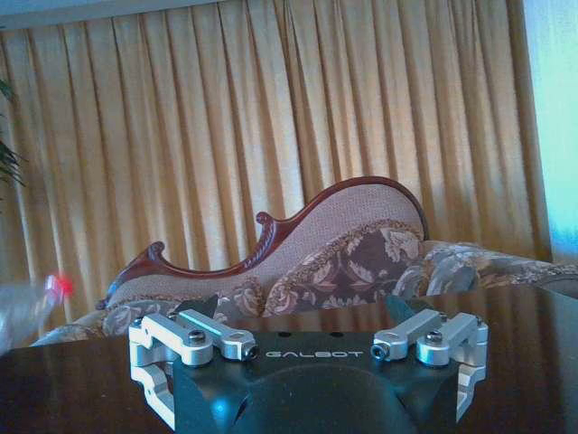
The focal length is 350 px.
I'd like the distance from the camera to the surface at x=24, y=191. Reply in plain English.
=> The surface at x=24, y=191 lies at roughly 231 centimeters from the camera.
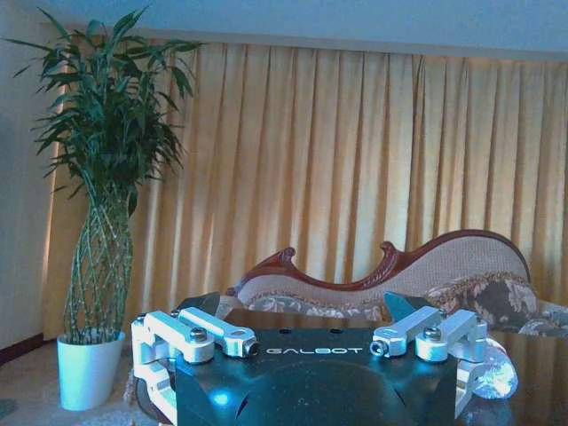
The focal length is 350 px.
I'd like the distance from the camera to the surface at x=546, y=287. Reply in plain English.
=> The surface at x=546, y=287 lies at roughly 249 centimeters from the camera.
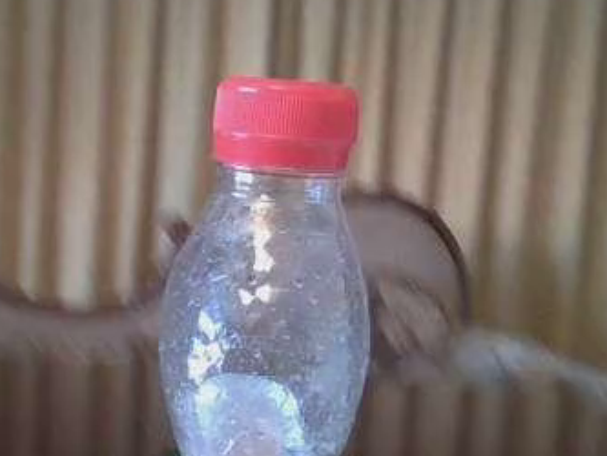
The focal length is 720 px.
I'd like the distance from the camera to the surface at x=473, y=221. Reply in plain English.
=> The surface at x=473, y=221 lies at roughly 260 centimeters from the camera.
